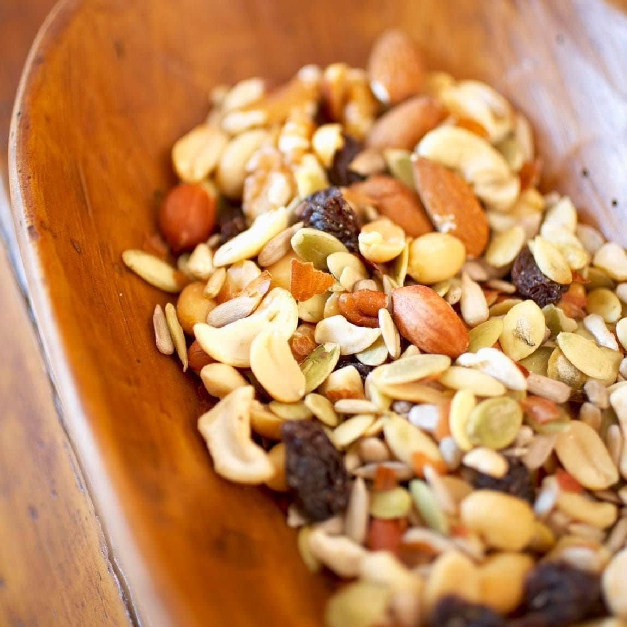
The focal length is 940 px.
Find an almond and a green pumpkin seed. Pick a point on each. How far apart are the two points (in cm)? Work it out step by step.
Almond: at (451, 204), depth ≈ 18.6 cm
Green pumpkin seed: at (316, 246), depth ≈ 17.3 cm
Offset across the image ≈ 2.8 cm
Depth offset = 18.6 - 17.3 = 1.3 cm
Straight-line distance = √(offset across the image² + depth offset²) = √(2.8² + 1.3²) = 3.1 cm
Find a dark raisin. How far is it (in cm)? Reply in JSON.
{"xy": [314, 470], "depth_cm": 14.7}
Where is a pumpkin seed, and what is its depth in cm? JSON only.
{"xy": [522, 330], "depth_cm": 17.0}
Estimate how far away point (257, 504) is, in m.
0.152
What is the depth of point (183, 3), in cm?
21.1
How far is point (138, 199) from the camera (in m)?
0.190
